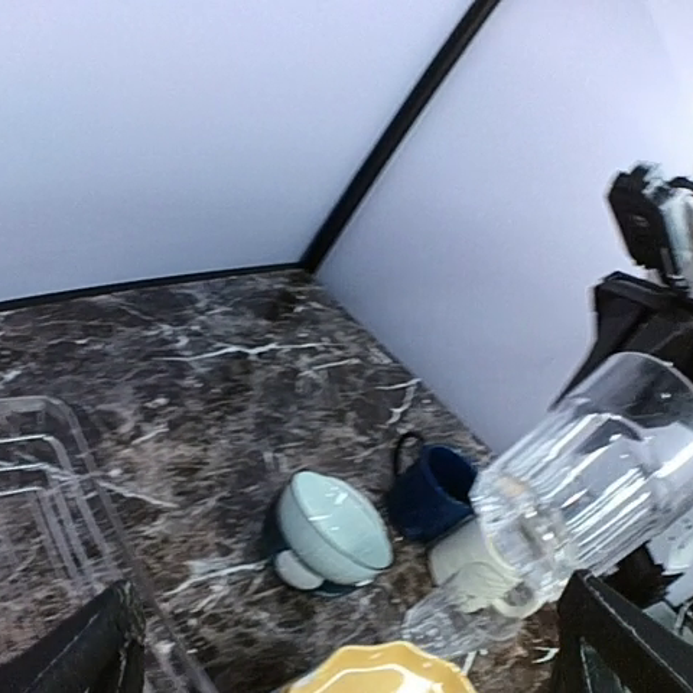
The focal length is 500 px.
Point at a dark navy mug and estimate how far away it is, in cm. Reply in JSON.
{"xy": [429, 497], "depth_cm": 49.9}
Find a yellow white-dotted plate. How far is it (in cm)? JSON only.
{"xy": [393, 667], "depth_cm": 30.8}
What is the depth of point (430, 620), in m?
0.450
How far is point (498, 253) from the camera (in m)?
0.796
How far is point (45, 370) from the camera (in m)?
0.429
